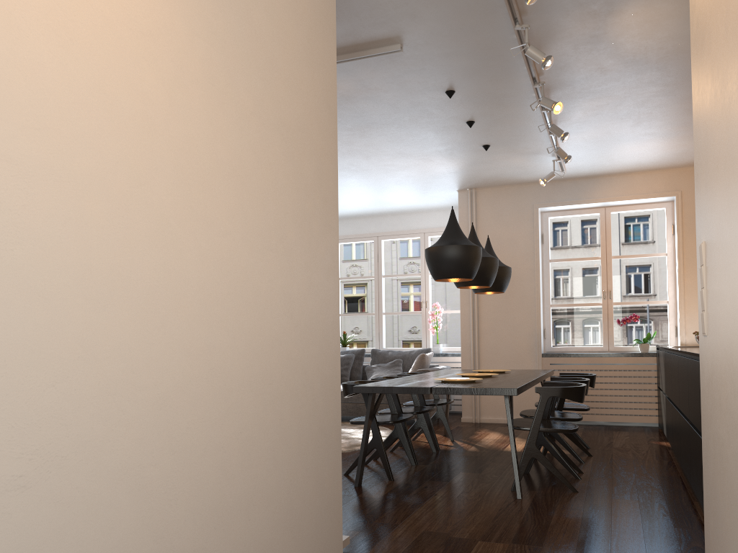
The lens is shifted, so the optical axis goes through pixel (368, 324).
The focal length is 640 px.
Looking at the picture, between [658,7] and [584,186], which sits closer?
[658,7]

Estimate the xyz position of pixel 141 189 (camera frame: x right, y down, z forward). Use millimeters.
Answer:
(-558, -332, 1564)

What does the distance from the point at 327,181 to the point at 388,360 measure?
576cm

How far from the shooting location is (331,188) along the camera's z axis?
2622 mm

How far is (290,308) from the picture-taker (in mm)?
2265

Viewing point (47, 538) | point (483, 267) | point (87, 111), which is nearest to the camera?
point (47, 538)

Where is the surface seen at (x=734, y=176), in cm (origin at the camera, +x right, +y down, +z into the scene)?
(85, -35, 149)

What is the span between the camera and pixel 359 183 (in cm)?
728

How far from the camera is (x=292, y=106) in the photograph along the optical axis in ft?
7.62

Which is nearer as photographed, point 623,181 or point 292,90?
point 292,90

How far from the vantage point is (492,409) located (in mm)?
7490

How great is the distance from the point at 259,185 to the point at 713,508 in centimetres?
175

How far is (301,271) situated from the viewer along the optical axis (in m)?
2.36

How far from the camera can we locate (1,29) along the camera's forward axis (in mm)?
1212

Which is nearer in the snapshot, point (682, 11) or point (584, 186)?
point (682, 11)

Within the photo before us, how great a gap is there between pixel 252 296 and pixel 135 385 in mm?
589

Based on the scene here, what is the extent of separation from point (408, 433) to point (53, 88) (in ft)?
13.5

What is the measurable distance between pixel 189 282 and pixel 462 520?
90.8 inches

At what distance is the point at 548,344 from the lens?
7.50 m

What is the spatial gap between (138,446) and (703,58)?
1.94 m

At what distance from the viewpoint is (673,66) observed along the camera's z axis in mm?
4264

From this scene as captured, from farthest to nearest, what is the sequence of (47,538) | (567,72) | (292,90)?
1. (567,72)
2. (292,90)
3. (47,538)

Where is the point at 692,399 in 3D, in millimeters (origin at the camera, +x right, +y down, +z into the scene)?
(1885, 437, 3717)
